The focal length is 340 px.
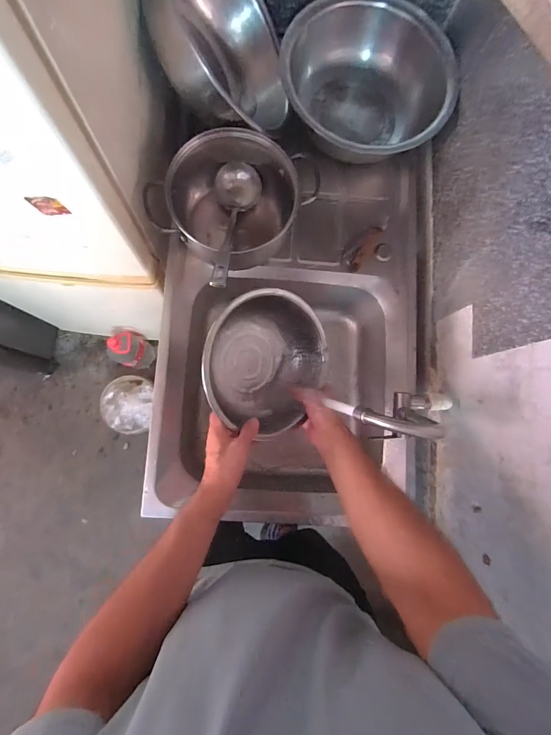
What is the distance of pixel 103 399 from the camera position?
1229mm

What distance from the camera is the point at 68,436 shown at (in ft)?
4.392

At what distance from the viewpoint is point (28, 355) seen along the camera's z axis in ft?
4.185

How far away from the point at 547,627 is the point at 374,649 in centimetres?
23.9

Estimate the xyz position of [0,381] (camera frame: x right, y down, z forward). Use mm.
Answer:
(-1047, 53, 1277)

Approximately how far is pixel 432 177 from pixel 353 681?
2.818 feet

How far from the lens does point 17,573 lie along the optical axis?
131.9 centimetres

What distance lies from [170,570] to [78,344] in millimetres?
1312

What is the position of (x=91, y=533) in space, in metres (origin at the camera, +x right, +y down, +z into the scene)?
(-0.730, 0.656, 1.336)

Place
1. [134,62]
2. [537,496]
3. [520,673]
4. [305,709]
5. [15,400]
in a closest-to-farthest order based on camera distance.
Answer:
1. [305,709]
2. [520,673]
3. [537,496]
4. [134,62]
5. [15,400]

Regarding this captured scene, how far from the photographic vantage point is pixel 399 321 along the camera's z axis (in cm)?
70.1

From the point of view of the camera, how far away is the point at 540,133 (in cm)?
47.1

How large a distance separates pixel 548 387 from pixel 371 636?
34.1 centimetres

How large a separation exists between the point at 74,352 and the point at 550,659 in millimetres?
1577

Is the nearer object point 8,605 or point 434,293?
point 434,293

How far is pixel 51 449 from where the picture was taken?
1.337m

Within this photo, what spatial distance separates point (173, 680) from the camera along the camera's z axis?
10.23 inches

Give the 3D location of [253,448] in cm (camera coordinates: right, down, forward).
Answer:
(-5.2, 18.8, 80.1)

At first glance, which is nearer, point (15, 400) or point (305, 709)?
point (305, 709)

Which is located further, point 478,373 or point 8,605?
point 8,605

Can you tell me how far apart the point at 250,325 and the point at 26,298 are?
2.508 ft

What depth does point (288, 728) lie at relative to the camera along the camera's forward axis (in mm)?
215

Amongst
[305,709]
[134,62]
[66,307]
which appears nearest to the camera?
[305,709]
